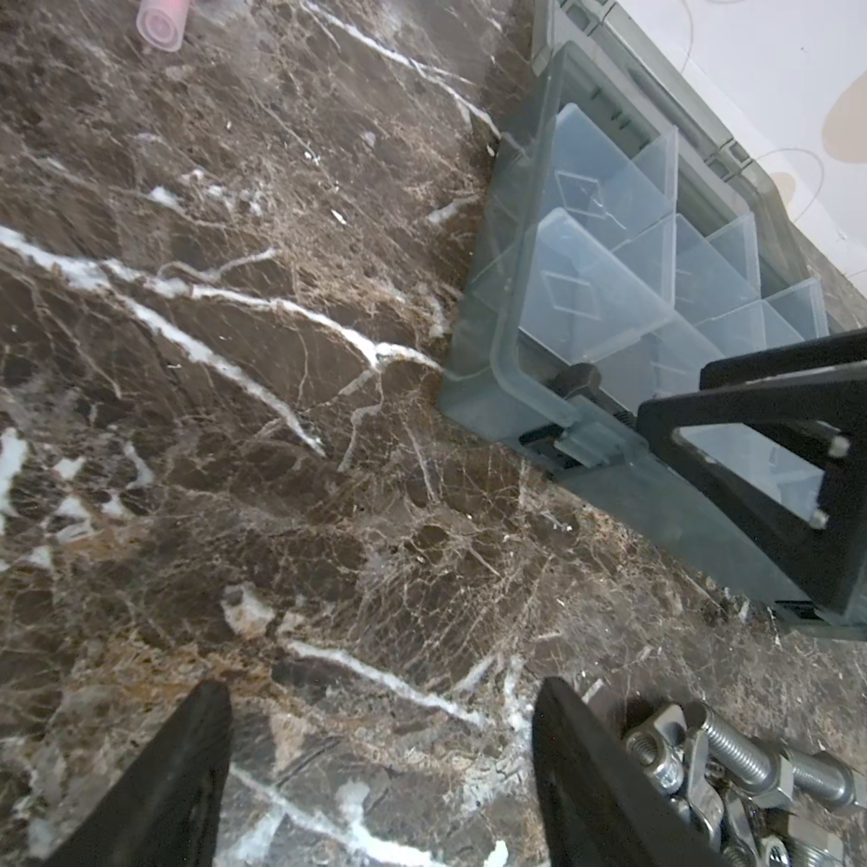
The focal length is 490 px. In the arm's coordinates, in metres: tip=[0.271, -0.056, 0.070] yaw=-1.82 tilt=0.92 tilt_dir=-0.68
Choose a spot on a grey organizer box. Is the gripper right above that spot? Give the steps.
Grey organizer box: pixel (613, 287)
Where the gripper would land: (271, 680)
Error right in the picture: about 0.117 m
Error up in the picture: about 0.136 m
Picture right, in the arm's axes = (cos(yaw), sin(yaw)) = (cos(-1.82), sin(-1.82)) = (-0.247, -0.969)
Picture up, in the arm's axes = (-sin(yaw), cos(yaw)) = (0.969, -0.247)
Move = error right * picture right + error up * picture up = 0.117 * (-0.247, -0.969) + 0.136 * (0.969, -0.247) = (0.103, -0.147) m
Target = tip + move = (0.271, -0.056) + (0.103, -0.147) = (0.374, -0.203) m
Length of the move = sqrt(0.103^2 + (-0.147)^2) = 0.179 m
Lined up (within 0.02 m)? 0.179 >= 0.02, so no
